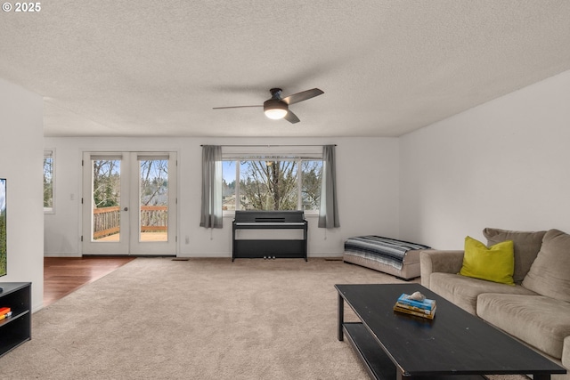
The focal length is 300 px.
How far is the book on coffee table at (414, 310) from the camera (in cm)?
197.2
